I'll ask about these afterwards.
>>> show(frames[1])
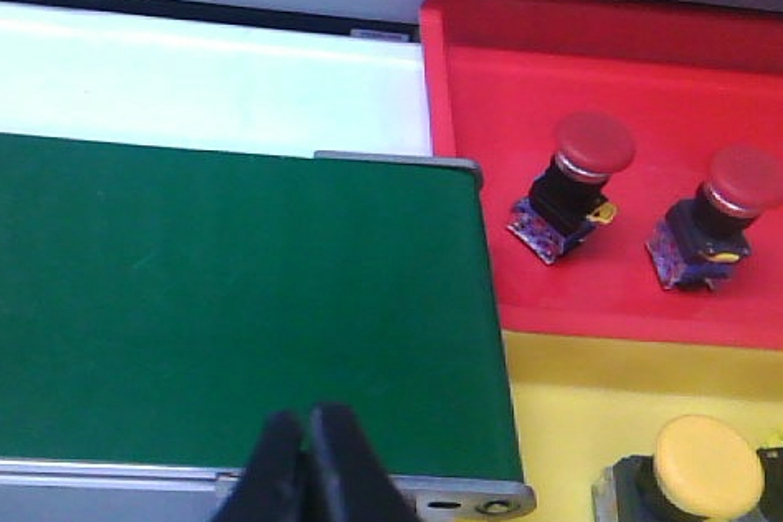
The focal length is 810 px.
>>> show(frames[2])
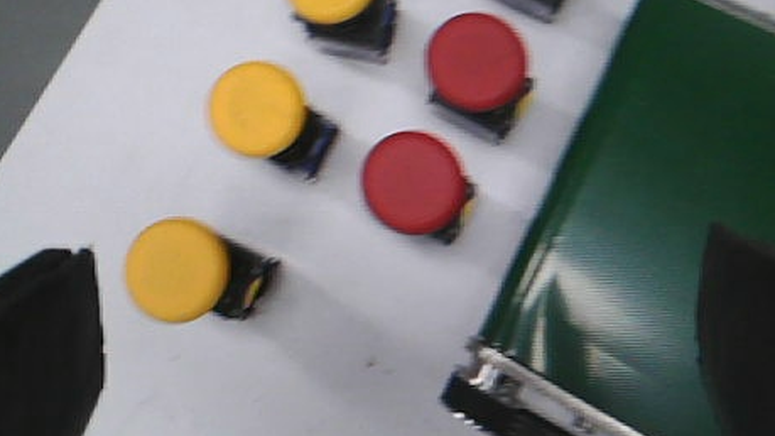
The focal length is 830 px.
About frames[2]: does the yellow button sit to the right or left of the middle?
left

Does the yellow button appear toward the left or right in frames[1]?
right

